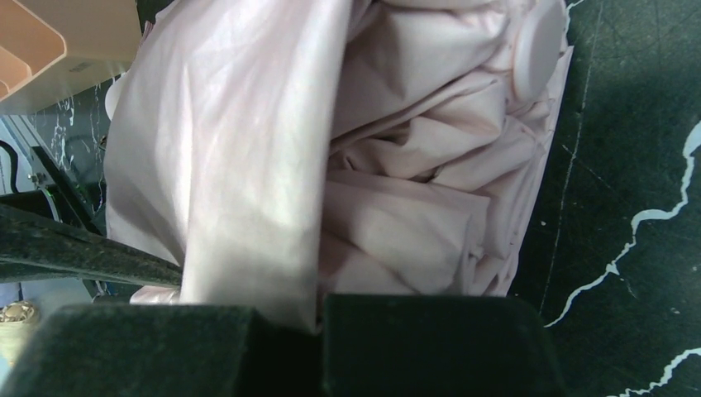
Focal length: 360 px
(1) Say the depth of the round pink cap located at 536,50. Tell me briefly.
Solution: The distance between the lens and the round pink cap located at 536,50 is 0.080 m.
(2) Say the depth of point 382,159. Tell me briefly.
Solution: The distance between the lens and point 382,159 is 0.084 m.
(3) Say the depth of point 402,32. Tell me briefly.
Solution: The distance between the lens and point 402,32 is 0.075 m.
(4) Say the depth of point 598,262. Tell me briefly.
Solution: The distance between the lens and point 598,262 is 0.099 m.
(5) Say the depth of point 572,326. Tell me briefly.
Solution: The distance between the lens and point 572,326 is 0.107 m.
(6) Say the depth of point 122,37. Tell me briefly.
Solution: The distance between the lens and point 122,37 is 0.217 m.
